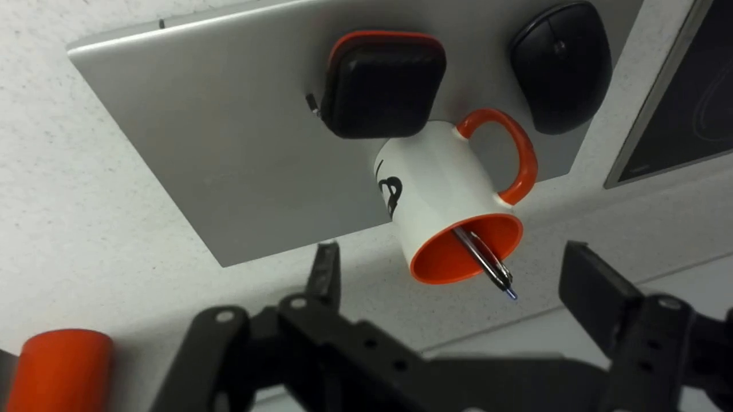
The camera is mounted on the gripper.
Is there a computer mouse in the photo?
Yes, there is
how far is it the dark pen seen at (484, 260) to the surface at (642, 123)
The distance separating the dark pen seen at (484, 260) and the surface at (642, 123) is roughly 9.9 inches.
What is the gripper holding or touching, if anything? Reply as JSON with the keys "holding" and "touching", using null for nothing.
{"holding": null, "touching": null}
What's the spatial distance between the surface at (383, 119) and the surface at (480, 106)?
distance from the surface at (383, 119) to the surface at (480, 106) is roughly 3.9 inches
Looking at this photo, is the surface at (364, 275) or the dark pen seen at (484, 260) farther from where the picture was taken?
Given the surface at (364, 275) and the dark pen seen at (484, 260), the farther one from the lens is the surface at (364, 275).
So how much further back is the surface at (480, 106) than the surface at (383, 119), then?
The range offset of the surface at (480, 106) beyond the surface at (383, 119) is 2.2 inches.
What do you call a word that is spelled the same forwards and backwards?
A palindrome
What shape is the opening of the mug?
Round
